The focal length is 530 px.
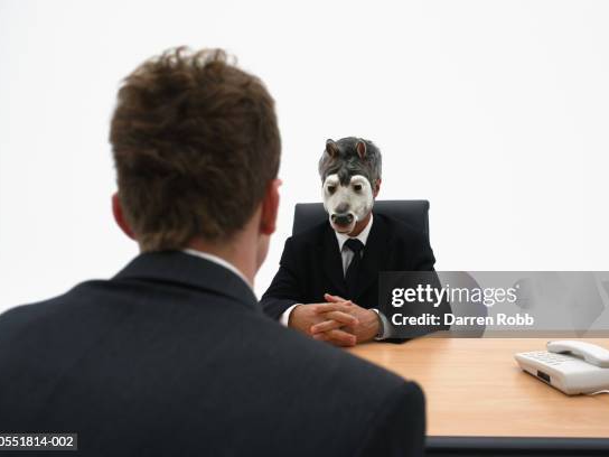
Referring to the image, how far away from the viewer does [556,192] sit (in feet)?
11.3

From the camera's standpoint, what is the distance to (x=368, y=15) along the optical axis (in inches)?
139

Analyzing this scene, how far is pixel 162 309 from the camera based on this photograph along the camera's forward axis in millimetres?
589

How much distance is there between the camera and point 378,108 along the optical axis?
356cm

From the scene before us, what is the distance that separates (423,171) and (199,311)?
10.3 ft

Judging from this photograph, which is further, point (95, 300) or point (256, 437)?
point (95, 300)

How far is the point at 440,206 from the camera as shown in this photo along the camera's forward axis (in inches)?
140

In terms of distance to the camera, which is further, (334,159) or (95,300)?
(334,159)

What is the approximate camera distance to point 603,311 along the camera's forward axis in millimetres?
1933

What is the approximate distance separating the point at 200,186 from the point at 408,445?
380 mm

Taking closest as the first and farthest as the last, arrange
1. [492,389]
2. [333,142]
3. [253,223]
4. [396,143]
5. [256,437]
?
[256,437] → [253,223] → [492,389] → [333,142] → [396,143]

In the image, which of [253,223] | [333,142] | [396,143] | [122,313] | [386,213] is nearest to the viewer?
[122,313]

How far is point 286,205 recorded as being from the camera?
362 centimetres

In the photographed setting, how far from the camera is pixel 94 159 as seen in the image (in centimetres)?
380

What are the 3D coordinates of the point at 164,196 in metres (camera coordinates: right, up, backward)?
(-0.18, 0.04, -0.67)

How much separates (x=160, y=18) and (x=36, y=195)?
5.06 ft

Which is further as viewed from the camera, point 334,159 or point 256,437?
point 334,159

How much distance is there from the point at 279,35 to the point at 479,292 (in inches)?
94.3

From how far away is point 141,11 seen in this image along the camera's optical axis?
3668 millimetres

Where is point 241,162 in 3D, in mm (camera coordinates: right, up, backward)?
(-80, 83, -670)

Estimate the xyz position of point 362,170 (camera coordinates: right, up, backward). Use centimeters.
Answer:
(20, 20, -179)

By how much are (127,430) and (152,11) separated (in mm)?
3684

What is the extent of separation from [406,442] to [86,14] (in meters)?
3.98
